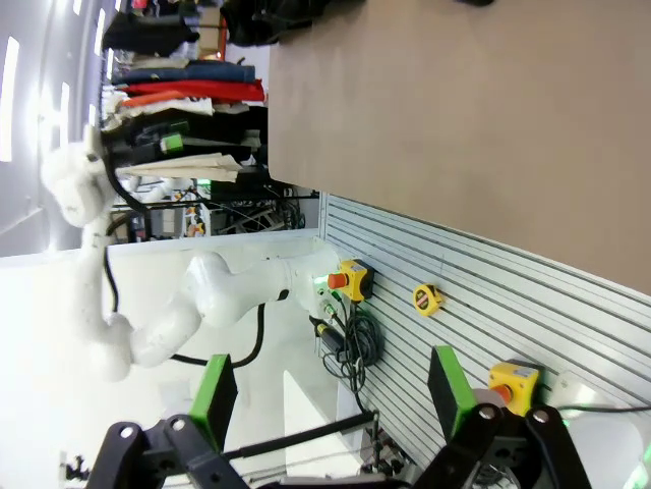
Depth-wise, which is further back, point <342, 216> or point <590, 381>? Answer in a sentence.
Of point <342, 216> and point <590, 381>, the one sitting further away is point <342, 216>.
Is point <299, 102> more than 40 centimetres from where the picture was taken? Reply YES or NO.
YES
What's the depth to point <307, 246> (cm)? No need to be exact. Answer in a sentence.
Point <307, 246> lies at roughly 233 centimetres from the camera.
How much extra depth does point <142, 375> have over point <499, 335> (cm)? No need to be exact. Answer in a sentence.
Seen from the camera, point <142, 375> lies further off than point <499, 335> by about 130 centimetres.
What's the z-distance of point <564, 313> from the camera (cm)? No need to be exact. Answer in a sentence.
Relative to the camera, point <564, 313> sits at a depth of 45 centimetres.
